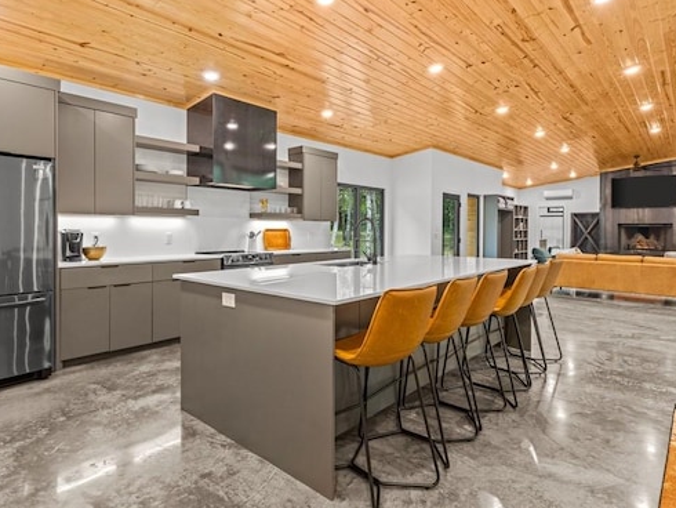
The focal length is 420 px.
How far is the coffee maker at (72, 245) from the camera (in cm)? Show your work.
Edges: (72, 229), (72, 261)
Real size ≈ 31.7 cm
Apparent size = 261 − 229 = 32 px
Distance = focal length × real size / apparent size = 420 × 31.7 / 32 = 416.1 cm
